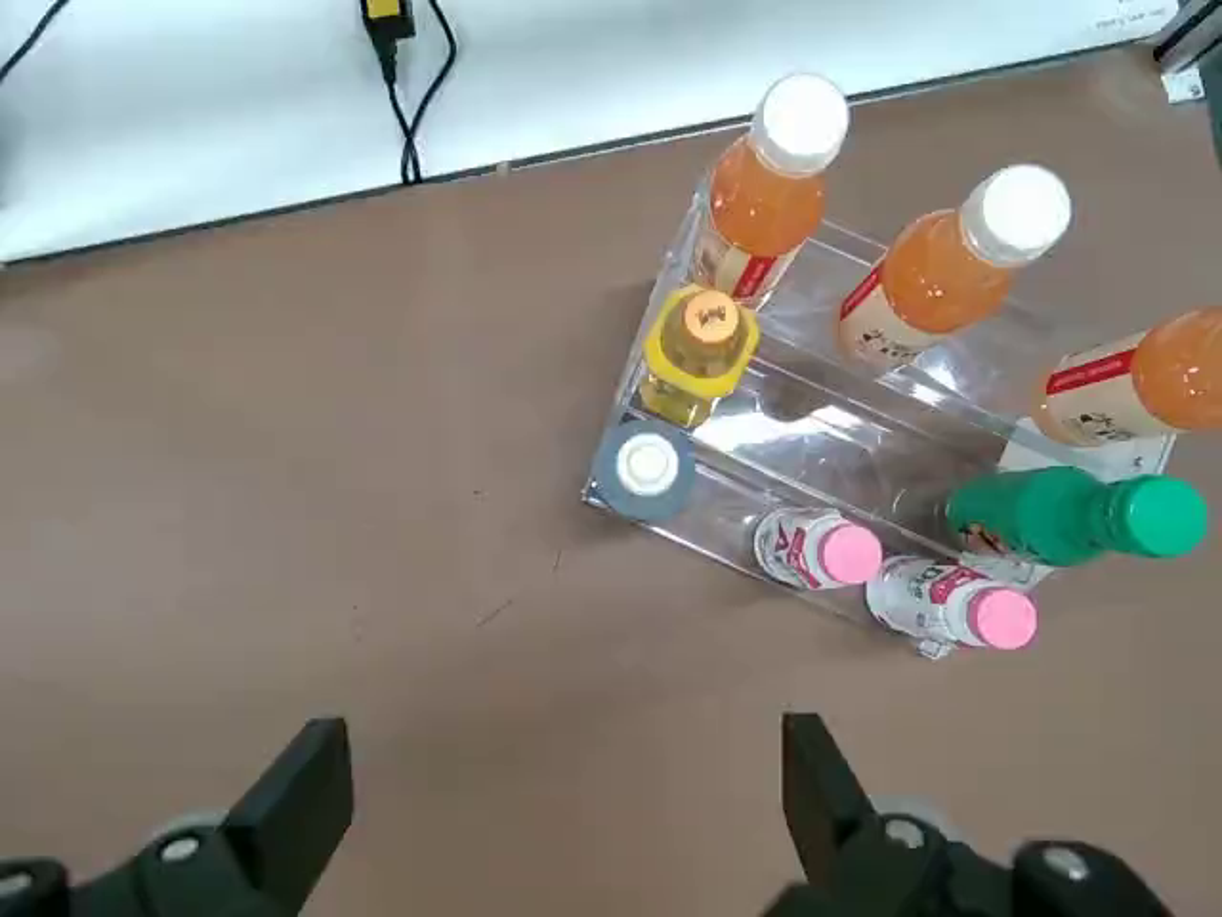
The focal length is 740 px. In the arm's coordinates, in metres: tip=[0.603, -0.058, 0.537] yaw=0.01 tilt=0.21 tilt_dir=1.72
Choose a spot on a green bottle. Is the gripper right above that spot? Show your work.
Green bottle: pixel (1054, 516)
Where the gripper would land: (624, 573)
Error right in the image ≈ 0.272 m
Error up in the image ≈ 0.045 m
Image right, in the arm's axes = (cos(yaw), sin(yaw)) = (cos(0.01), sin(0.01)) = (1.000, 0.010)
Image up, in the arm's axes = (-sin(yaw), cos(yaw)) = (-0.010, 1.000)
Move = error right × image right + error up × image up = 0.272 × (1.000, 0.010) + 0.045 × (-0.010, 1.000) = (0.272, 0.048) m
Target = tip + move = (0.603, -0.058) + (0.272, 0.048) = (0.875, -0.010) m
Length of the move = √(0.272² + 0.048²) = 0.276 m
Lined up (within 0.02 m)? 0.276 ≥ 0.02, so no
